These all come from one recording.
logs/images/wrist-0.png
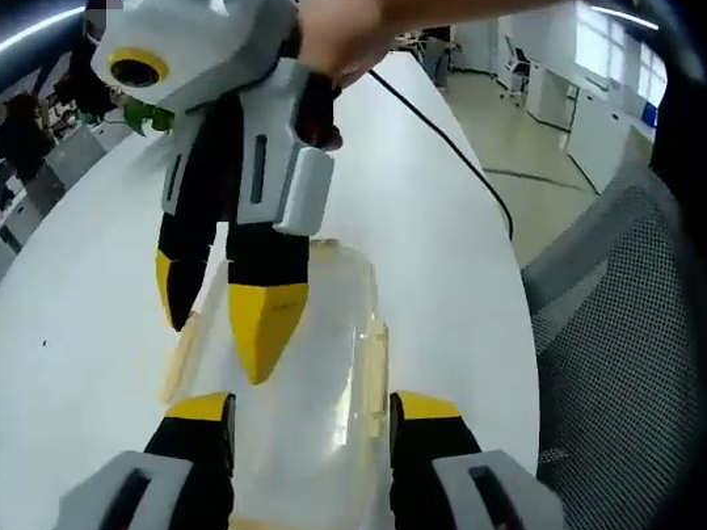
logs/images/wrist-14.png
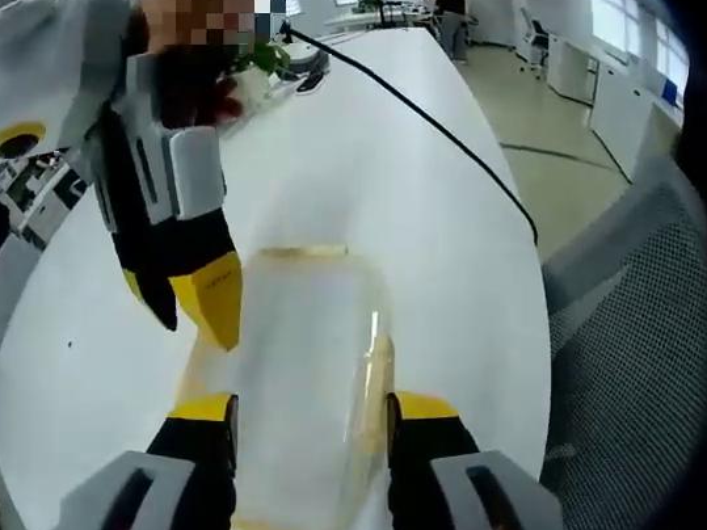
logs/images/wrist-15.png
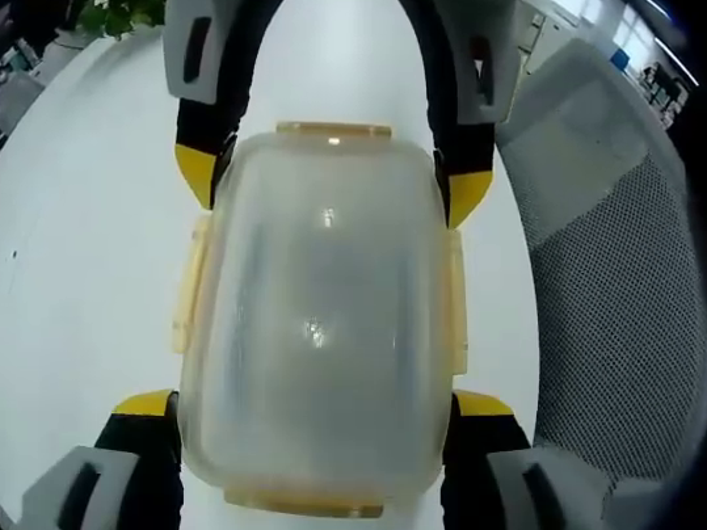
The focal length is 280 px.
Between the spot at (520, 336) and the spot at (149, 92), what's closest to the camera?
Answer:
I'd say the spot at (520, 336).
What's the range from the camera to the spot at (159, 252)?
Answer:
The depth is 0.178 meters.
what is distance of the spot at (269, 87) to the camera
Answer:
Roughly 0.253 meters.
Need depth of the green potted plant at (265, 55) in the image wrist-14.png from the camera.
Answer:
It's 0.445 meters away.
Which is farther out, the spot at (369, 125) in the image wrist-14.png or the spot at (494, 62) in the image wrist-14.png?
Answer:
The spot at (494, 62) in the image wrist-14.png is further.
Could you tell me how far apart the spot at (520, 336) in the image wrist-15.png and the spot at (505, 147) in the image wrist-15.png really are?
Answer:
About 0.211 meters.
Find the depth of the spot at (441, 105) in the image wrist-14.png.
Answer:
Looks like 0.431 meters.
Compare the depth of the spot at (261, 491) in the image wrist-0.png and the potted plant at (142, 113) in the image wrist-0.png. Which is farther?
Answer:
Farther: the potted plant at (142, 113) in the image wrist-0.png
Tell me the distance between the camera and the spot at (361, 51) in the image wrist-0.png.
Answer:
Somewhere near 0.107 meters.
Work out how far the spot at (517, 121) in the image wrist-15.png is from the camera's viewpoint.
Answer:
The camera is 0.241 meters from the spot at (517, 121) in the image wrist-15.png.
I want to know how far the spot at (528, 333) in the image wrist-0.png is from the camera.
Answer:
0.205 meters from the camera.
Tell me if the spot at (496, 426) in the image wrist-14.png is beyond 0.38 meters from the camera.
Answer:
No.
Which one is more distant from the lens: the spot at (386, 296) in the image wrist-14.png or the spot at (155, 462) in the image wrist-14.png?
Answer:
The spot at (386, 296) in the image wrist-14.png is deeper.
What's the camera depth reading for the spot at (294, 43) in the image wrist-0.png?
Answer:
I'd say 0.091 meters.
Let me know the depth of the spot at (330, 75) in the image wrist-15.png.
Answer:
Depth: 0.265 meters.
